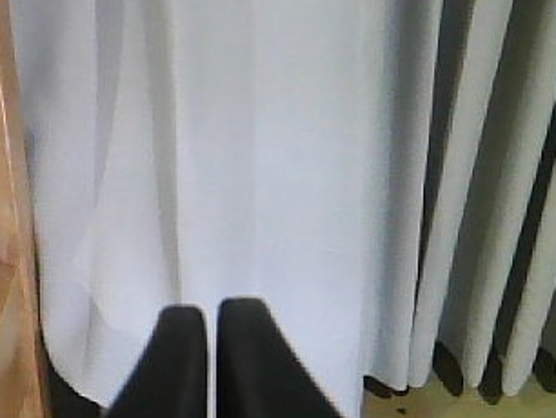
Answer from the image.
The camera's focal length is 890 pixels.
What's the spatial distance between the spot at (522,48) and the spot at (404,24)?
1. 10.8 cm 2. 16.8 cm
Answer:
2.
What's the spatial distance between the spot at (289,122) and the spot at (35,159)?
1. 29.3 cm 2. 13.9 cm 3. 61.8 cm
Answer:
1.
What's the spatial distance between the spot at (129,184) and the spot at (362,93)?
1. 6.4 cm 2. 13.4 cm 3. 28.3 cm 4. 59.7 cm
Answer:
3.
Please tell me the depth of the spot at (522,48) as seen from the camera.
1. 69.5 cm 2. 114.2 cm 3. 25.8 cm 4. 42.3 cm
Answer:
2.
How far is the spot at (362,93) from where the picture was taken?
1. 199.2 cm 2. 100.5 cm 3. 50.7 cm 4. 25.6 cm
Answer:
2.
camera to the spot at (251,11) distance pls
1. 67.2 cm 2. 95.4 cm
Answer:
2.
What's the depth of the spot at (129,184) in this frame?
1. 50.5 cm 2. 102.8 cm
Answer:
2.
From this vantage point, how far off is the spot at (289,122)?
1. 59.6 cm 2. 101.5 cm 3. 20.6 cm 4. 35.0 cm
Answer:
2.
